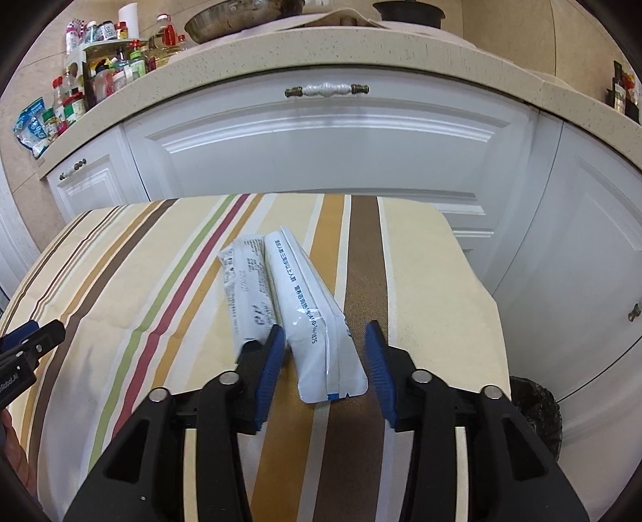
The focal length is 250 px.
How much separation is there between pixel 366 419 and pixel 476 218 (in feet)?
1.643

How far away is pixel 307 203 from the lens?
0.267m

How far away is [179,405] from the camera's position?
6.6 cm

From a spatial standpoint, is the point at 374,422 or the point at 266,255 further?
the point at 266,255

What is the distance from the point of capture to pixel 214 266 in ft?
0.663

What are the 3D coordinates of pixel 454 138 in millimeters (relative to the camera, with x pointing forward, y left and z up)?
(336, -223, 226)

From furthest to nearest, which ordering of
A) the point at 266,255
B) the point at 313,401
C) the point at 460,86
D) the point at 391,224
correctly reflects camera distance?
the point at 460,86 > the point at 391,224 > the point at 266,255 > the point at 313,401

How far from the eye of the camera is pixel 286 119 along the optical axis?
0.328m

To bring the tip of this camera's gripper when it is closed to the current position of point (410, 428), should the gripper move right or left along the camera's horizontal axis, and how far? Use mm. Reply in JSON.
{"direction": "right", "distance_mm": 28}

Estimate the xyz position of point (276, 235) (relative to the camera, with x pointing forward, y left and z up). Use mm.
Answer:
(182, 36, 26)

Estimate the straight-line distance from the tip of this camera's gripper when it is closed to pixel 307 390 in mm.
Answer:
31

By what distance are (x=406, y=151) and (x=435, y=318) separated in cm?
31.8

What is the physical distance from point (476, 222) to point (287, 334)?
50.8cm

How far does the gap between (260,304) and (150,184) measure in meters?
0.456

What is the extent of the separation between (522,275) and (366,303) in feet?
1.598

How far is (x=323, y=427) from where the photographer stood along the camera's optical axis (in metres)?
0.110

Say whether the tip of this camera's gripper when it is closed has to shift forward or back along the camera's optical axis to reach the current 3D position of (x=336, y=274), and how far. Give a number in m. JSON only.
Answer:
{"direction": "forward", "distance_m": 0.059}

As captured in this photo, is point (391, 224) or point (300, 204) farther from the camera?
point (300, 204)

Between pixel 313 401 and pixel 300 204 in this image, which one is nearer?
pixel 313 401

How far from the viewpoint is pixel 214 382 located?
0.238 ft

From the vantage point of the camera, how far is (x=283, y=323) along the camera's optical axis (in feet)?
0.451

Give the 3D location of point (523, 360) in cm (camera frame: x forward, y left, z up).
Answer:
(39.3, -45.0, -20.4)

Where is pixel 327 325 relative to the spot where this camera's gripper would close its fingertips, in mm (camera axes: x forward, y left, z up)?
(-7, -1, 9)

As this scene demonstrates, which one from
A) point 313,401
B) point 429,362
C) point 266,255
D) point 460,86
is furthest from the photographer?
point 460,86

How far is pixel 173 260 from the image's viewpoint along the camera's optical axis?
21.2 centimetres

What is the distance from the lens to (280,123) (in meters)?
0.331

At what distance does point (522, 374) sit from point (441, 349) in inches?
19.27
